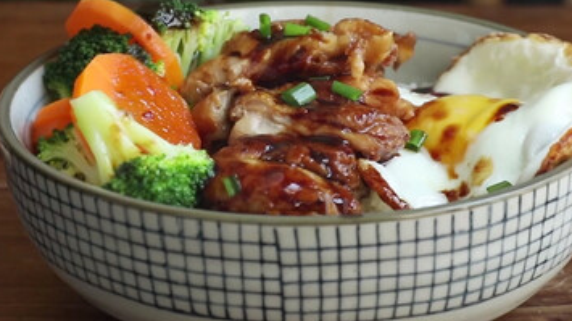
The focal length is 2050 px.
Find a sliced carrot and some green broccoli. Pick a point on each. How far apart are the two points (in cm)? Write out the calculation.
Sliced carrot: pixel (140, 95), depth ≈ 66.9 cm
Green broccoli: pixel (137, 155), depth ≈ 63.1 cm
Difference across the image ≈ 1.8 cm
Depth difference = 66.9 - 63.1 = 3.8 cm
Straight-line distance = √(difference across the image² + depth difference²) = √(1.8² + 3.8²) = 4.2 cm
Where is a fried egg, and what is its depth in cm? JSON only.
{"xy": [500, 118], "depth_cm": 66.6}
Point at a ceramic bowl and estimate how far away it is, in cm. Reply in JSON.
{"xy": [306, 254], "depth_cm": 59.3}
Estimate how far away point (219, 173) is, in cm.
62.4
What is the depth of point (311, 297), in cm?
59.9
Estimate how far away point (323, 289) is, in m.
0.598
